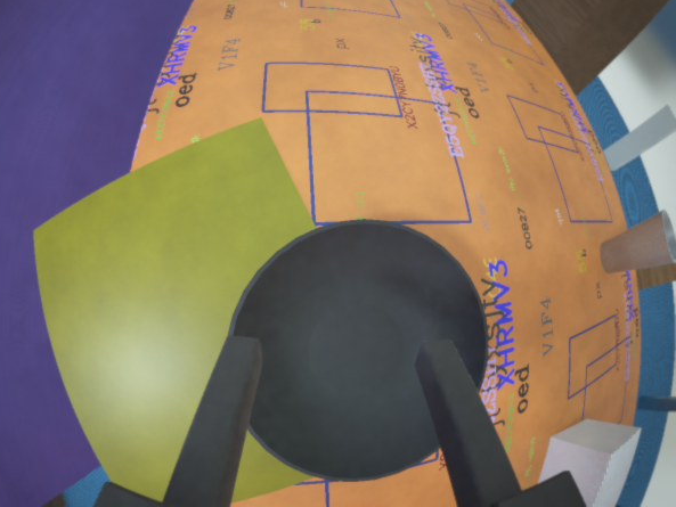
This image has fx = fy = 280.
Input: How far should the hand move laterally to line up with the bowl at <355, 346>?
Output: 1.8 cm to the right
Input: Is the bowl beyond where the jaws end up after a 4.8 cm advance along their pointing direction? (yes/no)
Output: Yes
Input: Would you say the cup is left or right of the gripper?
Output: Right
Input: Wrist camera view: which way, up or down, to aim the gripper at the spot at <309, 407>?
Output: Down
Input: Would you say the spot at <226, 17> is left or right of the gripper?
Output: Left
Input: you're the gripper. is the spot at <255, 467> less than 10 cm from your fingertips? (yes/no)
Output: No
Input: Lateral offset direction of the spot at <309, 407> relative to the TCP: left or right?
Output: Left
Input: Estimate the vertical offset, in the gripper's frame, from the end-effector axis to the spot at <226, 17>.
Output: 24.3 cm up
